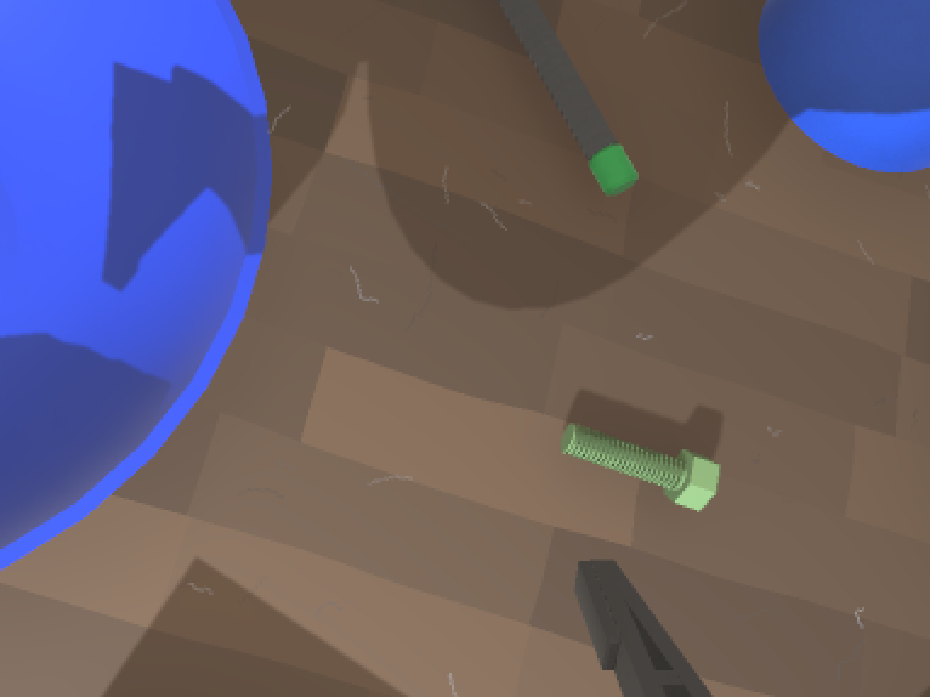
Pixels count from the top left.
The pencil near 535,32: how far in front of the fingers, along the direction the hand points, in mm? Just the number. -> 166
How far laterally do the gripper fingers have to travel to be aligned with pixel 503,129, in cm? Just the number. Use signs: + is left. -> -5.9
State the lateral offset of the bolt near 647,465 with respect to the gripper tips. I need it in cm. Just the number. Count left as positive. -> -8.9
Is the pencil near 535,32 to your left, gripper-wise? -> no
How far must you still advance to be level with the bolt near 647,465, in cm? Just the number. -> 8.5
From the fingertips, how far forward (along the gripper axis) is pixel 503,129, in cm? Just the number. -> 15.3
